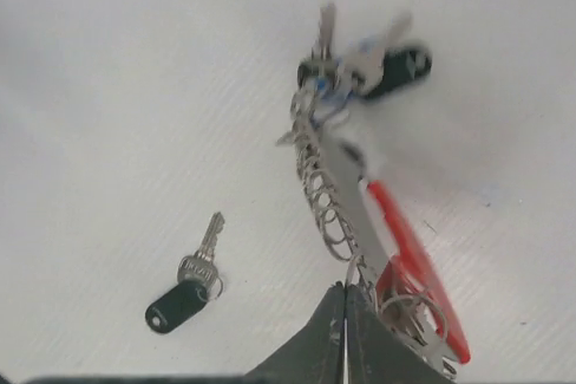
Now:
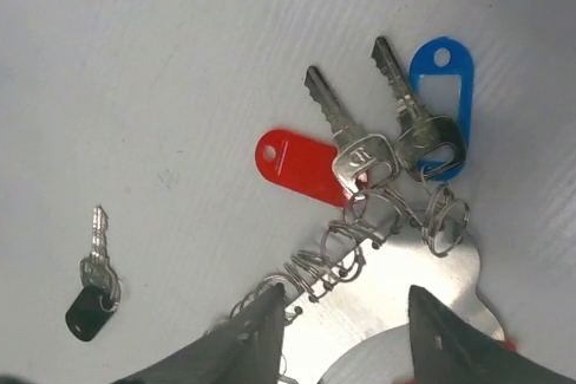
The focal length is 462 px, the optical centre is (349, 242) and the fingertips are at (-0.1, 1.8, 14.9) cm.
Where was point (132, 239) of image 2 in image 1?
[242, 241]
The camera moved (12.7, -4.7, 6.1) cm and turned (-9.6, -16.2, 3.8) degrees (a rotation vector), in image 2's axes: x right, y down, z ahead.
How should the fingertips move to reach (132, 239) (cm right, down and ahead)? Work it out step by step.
Match in image 1: (242, 241)
Lens distortion: small
Without the rotation = (242, 241) rotated by (9.6, 16.2, -3.8) degrees = (372, 166)
Disparity in x = 372 − 132 = 240 px
Pixels from centre = 372 − 349 = 23 px
Depth = (focal length × move right − pixels from centre × move ahead) / disparity = (462 × 12.7 − 23 × 6.1) / 240 = (5867.4 − 140.3) / 240 = 5727.1 / 240 = 23.9 cm
Right of the camera = (x − centre x) × depth / focal length = (132 − 349) × 23.9 / 462 = -11.2 cm
Down from the camera = (y − centre y) × depth / focal length = (239 − 242) × 23.9 / 462 = -0.2 cm
Offset = (right, down, depth) − fingertips = (-11.2, -0.2, 23.9) − (-0.1, 1.8, 14.9) = (-11.1, -2.0, 9.0) cm
Is that point where the fingertips would close? no
